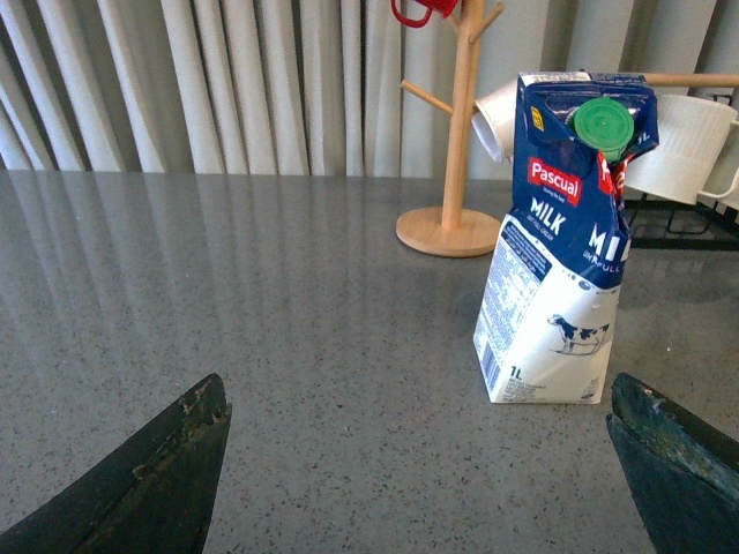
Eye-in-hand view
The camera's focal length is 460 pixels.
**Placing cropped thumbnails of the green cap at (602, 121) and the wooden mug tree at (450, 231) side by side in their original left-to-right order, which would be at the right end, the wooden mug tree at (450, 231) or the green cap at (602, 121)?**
the green cap

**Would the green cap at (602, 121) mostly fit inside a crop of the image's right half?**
yes

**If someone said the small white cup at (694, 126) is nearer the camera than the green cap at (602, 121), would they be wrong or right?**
wrong

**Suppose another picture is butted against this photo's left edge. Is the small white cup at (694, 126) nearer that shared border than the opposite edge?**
no

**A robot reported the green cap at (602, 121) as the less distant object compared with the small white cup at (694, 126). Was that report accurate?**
yes

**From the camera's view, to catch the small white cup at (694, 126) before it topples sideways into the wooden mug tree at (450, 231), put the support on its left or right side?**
left

